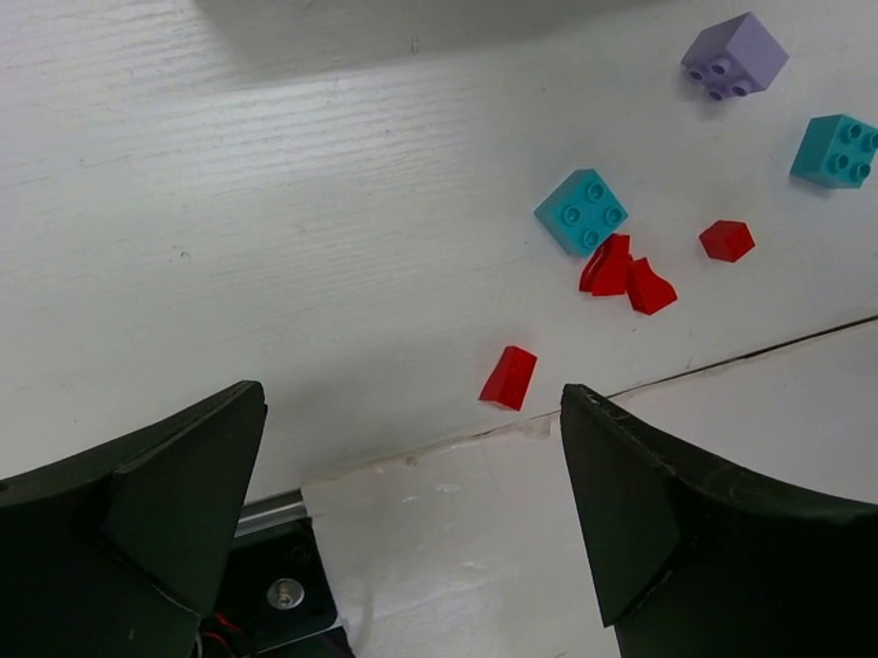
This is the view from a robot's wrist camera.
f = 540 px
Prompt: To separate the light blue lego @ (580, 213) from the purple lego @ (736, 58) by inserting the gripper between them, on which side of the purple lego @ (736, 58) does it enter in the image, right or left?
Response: left

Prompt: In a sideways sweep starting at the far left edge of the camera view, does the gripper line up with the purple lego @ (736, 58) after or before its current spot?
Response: after

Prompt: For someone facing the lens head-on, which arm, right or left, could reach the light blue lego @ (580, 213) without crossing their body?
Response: left

